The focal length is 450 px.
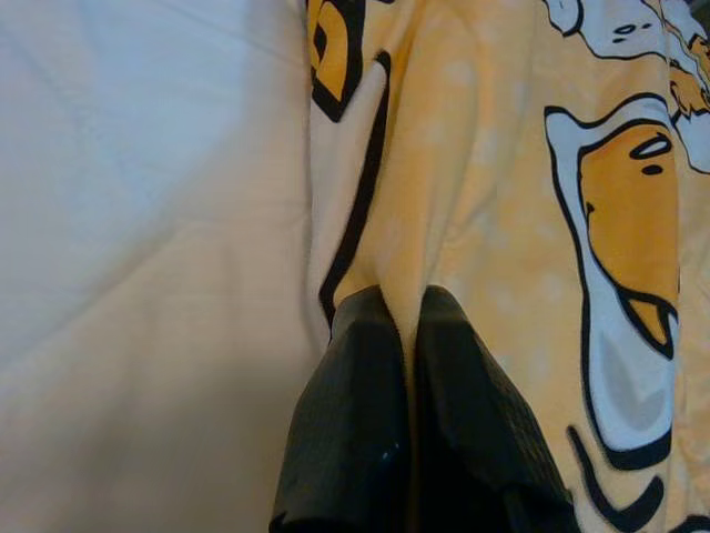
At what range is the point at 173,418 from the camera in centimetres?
12.5

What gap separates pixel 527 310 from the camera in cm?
12.6

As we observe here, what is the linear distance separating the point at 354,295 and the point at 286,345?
0.215ft

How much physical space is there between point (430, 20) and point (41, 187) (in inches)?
4.86

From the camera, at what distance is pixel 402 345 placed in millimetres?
74

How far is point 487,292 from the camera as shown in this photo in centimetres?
12.3

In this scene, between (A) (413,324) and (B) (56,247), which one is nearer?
(A) (413,324)

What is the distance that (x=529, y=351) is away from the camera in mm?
122

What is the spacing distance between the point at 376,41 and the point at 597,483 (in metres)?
0.14

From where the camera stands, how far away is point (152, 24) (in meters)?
0.17

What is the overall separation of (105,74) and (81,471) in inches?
4.97

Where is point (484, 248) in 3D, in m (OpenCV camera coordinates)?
(0.036, -0.005, 0.127)

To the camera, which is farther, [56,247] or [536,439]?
[56,247]

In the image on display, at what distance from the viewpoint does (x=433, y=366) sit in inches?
2.65

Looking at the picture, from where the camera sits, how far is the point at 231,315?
0.467 feet

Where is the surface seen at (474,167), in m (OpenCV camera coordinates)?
(0.032, -0.027, 0.123)

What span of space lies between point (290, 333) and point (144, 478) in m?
0.06

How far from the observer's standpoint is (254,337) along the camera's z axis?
0.467 ft

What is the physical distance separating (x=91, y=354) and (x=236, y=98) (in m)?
0.11

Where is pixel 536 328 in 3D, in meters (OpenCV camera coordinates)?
(0.050, 0.017, 0.125)

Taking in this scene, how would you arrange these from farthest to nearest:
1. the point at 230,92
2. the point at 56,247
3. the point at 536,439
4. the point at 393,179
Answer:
the point at 230,92
the point at 56,247
the point at 393,179
the point at 536,439

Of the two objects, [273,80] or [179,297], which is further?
[273,80]

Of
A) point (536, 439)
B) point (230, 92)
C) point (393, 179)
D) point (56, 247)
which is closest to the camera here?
point (536, 439)
